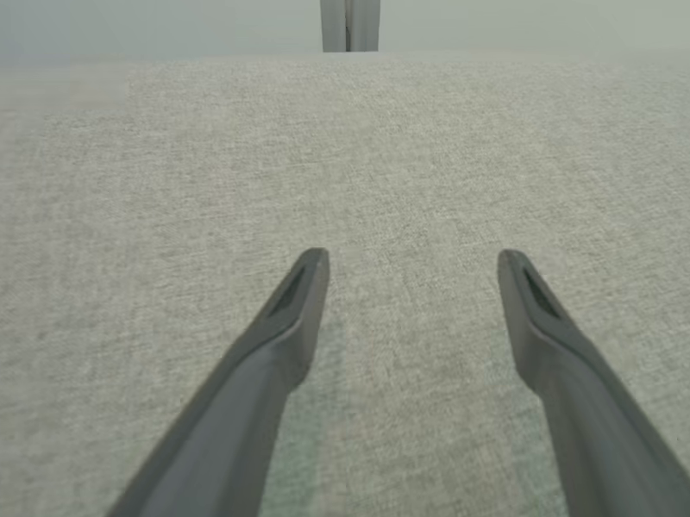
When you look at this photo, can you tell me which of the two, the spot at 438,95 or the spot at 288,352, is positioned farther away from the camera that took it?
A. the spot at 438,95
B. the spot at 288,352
A
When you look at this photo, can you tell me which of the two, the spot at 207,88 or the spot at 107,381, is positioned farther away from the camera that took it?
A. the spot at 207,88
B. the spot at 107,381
A
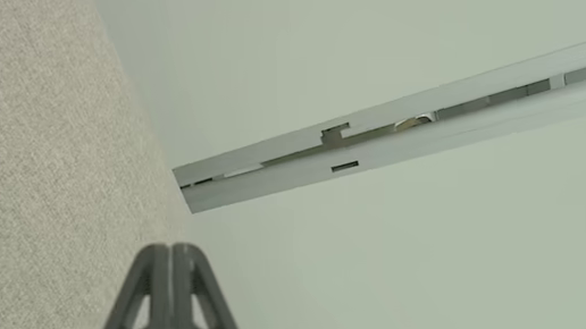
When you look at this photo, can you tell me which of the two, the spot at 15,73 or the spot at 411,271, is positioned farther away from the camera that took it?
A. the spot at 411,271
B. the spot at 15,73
A
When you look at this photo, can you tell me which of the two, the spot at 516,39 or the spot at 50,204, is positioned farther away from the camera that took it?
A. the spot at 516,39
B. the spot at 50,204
A
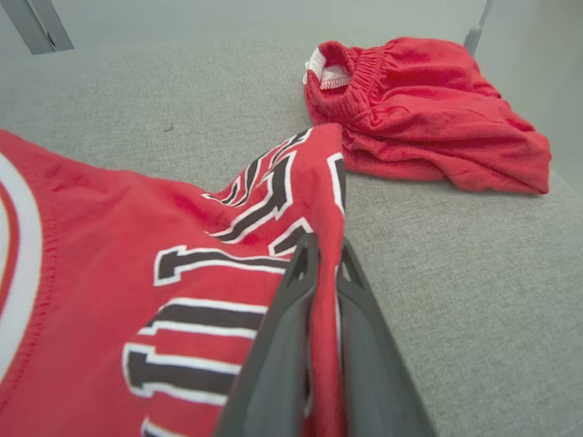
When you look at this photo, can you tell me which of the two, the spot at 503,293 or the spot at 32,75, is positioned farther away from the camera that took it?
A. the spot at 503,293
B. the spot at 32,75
B
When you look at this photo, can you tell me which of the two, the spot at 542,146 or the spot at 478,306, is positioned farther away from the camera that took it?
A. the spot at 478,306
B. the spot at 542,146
B
